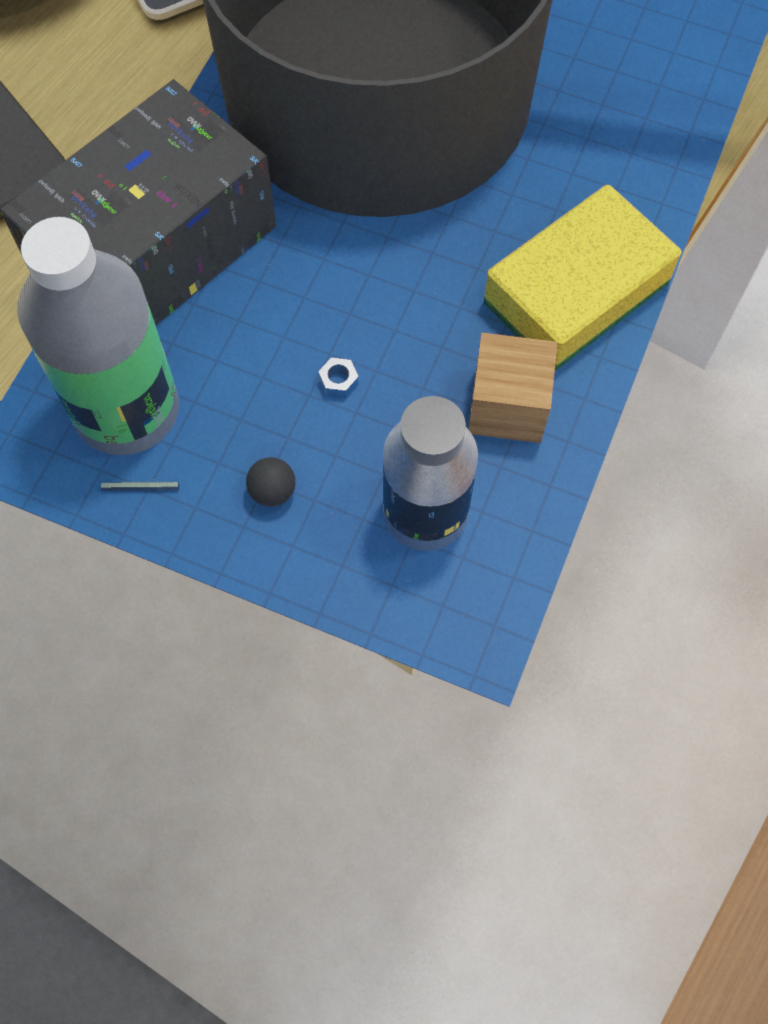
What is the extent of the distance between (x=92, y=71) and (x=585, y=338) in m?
0.36

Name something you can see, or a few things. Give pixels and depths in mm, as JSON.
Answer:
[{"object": "sponge", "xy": [581, 274], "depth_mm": 664}]

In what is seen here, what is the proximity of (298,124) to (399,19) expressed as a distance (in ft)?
0.55

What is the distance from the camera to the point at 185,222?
0.64m

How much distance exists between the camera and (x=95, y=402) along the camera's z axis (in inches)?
23.63

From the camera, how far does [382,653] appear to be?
0.62m

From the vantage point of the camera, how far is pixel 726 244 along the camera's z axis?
1395 mm

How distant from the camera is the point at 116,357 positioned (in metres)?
0.57

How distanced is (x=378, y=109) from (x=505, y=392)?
6.45 inches

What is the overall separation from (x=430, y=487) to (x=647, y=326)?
0.20 m

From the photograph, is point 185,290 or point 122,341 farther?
point 185,290

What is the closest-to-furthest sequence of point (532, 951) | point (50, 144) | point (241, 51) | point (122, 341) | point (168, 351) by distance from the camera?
point (122, 341)
point (241, 51)
point (168, 351)
point (50, 144)
point (532, 951)

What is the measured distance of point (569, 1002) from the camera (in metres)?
1.32

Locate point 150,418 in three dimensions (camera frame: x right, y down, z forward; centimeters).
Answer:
(-12.5, -5.0, 63.5)

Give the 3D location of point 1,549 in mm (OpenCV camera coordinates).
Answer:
(-490, 48, 1526)

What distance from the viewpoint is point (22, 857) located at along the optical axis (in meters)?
1.38

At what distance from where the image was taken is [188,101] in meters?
0.67

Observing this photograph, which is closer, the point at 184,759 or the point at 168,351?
the point at 168,351
